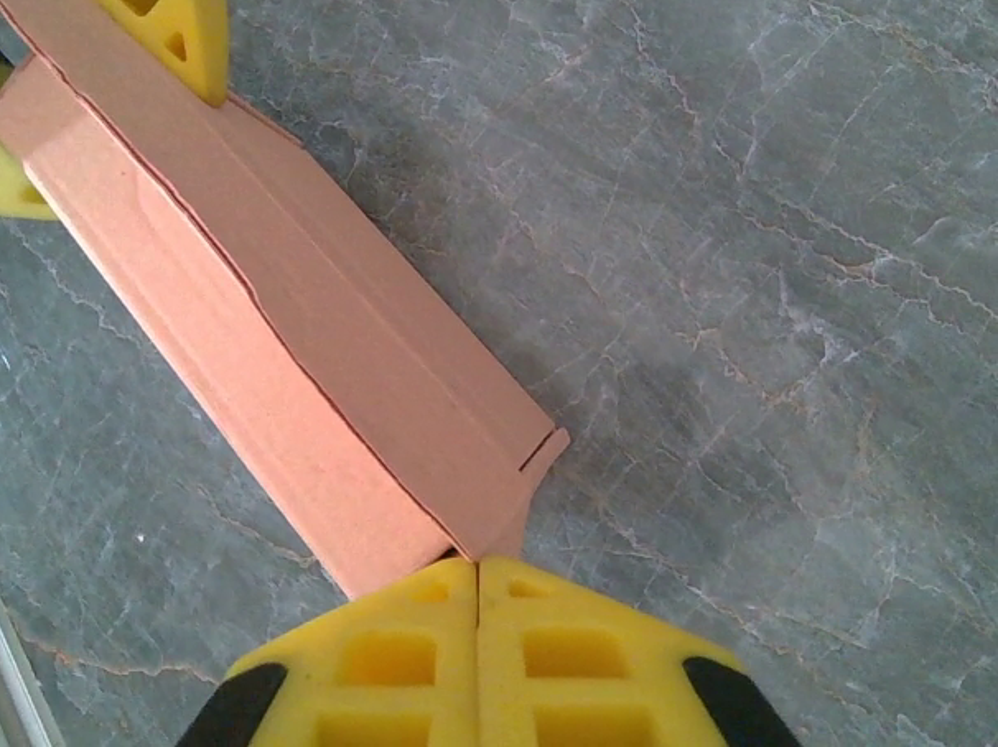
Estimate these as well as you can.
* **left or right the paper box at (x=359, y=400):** left
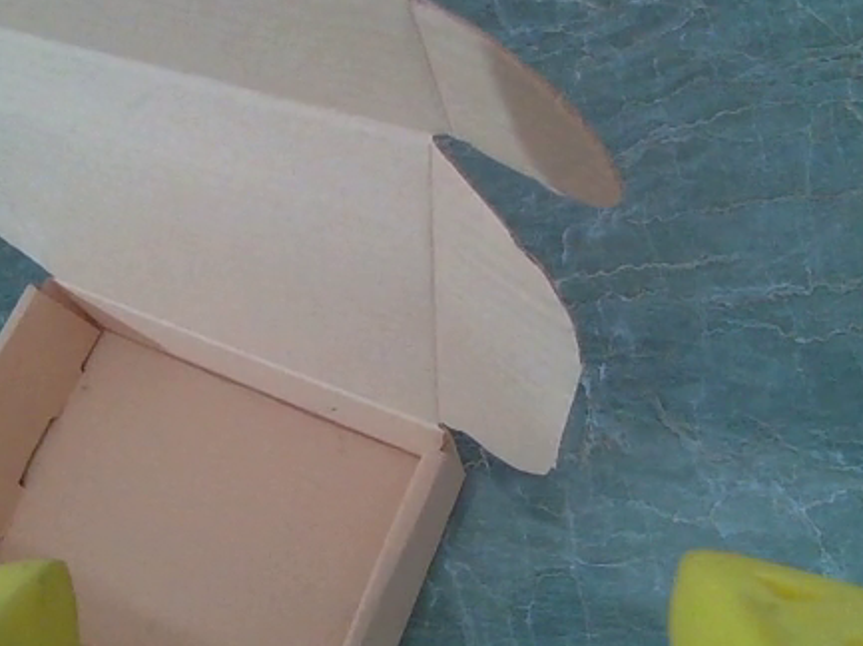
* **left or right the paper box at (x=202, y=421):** left
